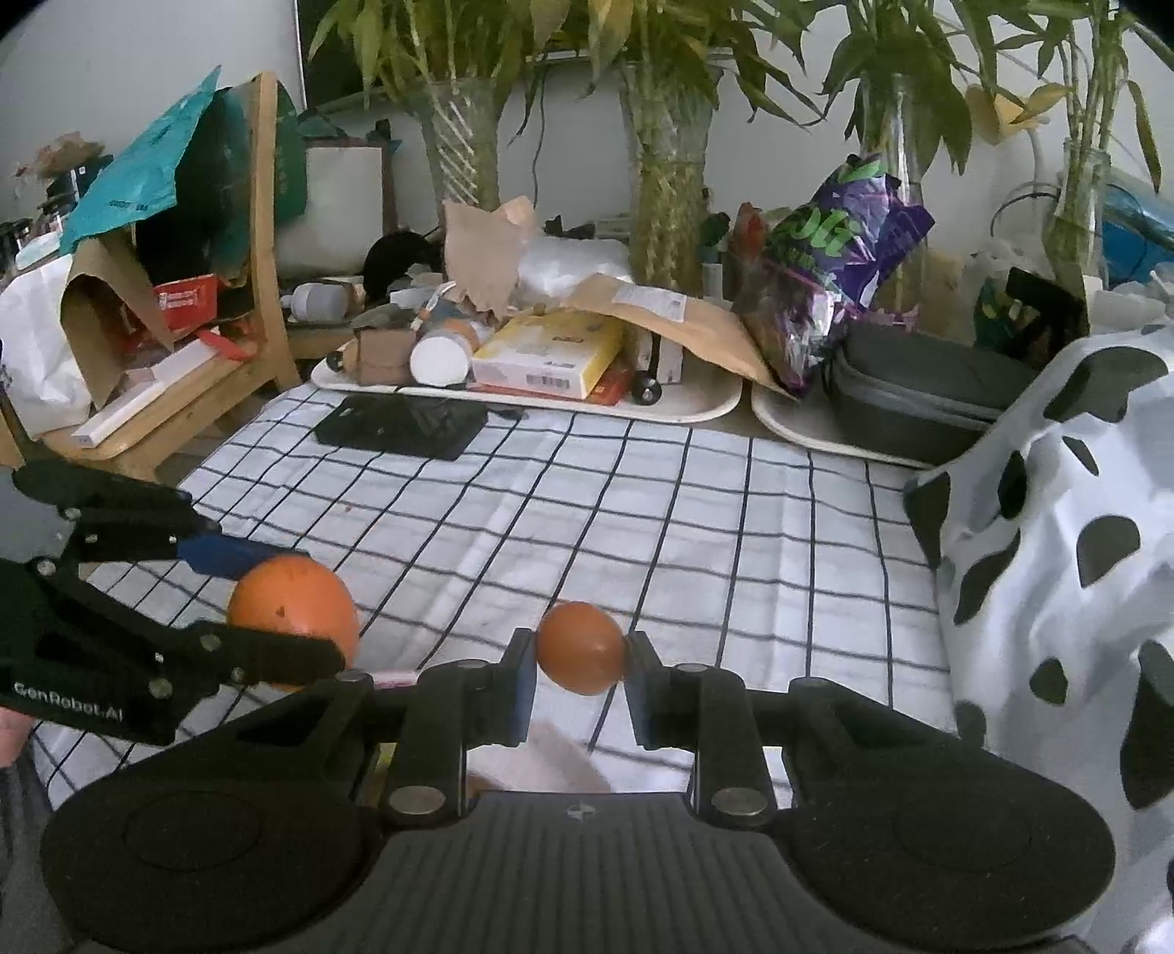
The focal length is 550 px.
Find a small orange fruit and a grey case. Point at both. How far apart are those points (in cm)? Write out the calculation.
Small orange fruit: pixel (579, 646), depth: about 13.9 cm
Grey case: pixel (924, 388), depth: about 31.6 cm
Gap across the image: about 26.4 cm
Depth gap = 31.6 - 13.9 = 17.7 cm
Straight-line distance = sqrt(gap across the image^2 + depth gap^2) = sqrt(26.4^2 + 17.7^2) = 31.8 cm
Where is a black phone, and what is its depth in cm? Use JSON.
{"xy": [402, 428], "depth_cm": 42.5}
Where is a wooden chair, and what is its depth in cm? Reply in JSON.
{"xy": [219, 366], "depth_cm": 71.3}
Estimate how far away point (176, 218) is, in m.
0.711
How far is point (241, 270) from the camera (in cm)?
73.8
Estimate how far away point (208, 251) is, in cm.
74.0
